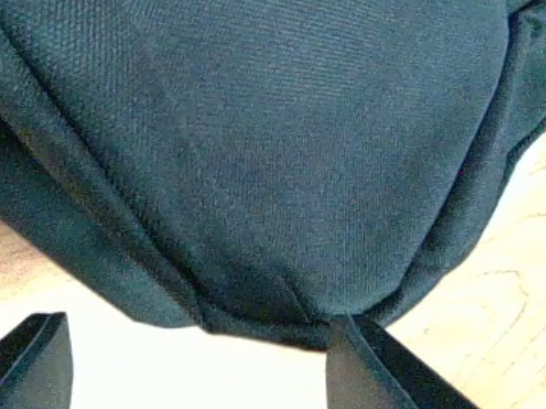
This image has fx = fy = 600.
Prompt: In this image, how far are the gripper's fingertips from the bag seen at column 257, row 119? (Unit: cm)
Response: 3.8 centimetres

